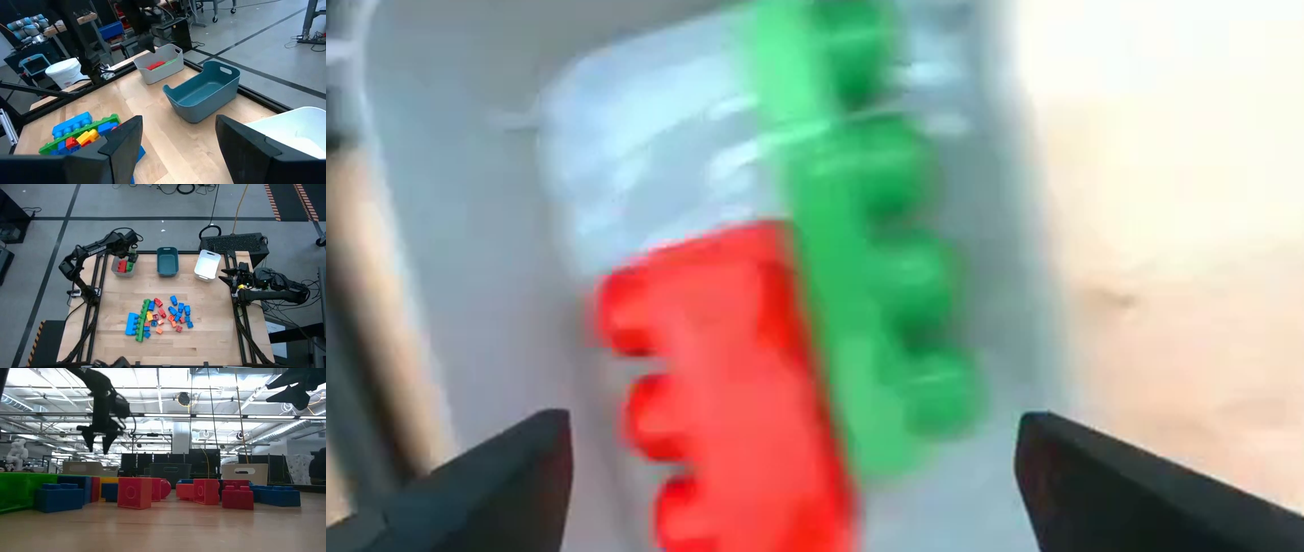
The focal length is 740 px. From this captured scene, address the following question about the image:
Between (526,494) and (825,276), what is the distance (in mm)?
113

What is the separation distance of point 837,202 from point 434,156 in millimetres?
102

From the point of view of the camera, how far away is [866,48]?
183 mm

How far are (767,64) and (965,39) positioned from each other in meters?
0.061

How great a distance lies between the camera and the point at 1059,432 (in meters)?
0.100

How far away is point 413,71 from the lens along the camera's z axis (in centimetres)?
17.4

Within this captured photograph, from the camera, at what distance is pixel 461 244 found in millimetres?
181

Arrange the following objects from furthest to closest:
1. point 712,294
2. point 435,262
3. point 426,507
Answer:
point 712,294 → point 435,262 → point 426,507

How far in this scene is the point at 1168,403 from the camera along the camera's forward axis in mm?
224

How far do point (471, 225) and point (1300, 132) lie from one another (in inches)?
8.80

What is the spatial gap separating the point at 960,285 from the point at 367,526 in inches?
7.21

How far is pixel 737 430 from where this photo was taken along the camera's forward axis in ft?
0.656

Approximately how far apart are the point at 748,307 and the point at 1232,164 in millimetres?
138

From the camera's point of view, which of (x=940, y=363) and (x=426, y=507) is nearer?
(x=426, y=507)

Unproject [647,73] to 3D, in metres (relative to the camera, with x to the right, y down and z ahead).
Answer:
(-0.052, -0.061, 0.223)

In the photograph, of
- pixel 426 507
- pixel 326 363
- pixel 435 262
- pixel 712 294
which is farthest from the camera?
pixel 326 363

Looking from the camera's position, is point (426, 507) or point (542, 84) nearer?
point (426, 507)

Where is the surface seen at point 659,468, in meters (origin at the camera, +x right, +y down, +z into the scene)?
(-0.051, 0.063, 0.233)

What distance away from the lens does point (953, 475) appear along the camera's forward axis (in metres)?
0.232

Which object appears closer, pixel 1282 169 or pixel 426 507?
pixel 426 507

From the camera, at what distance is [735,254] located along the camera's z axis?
19.9 cm

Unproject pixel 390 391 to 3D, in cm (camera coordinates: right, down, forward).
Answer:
(-15.0, 4.1, 24.2)

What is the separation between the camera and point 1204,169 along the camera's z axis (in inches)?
8.59
